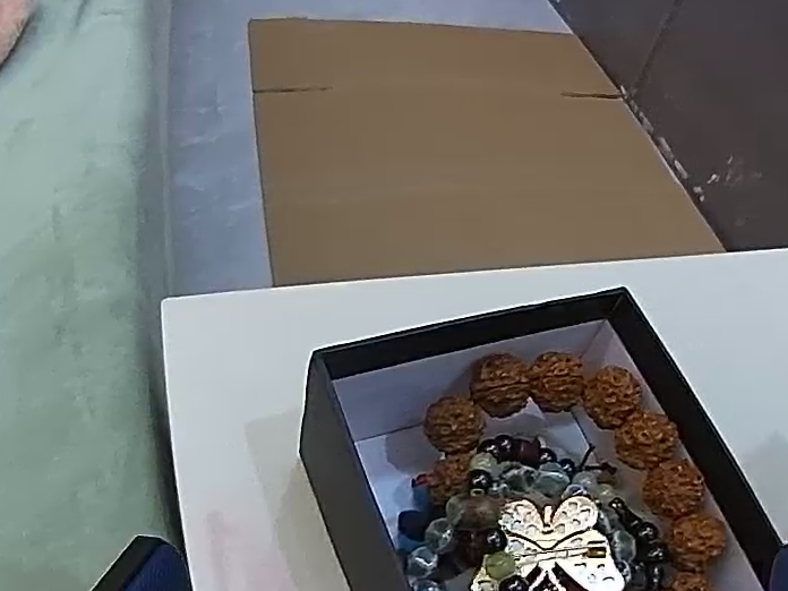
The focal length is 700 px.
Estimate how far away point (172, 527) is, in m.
0.21
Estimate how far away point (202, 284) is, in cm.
78.6
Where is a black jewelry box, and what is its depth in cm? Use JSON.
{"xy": [366, 376], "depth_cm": 19.1}
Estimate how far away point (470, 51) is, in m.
1.23
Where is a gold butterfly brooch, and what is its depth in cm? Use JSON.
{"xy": [567, 545], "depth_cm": 18.6}
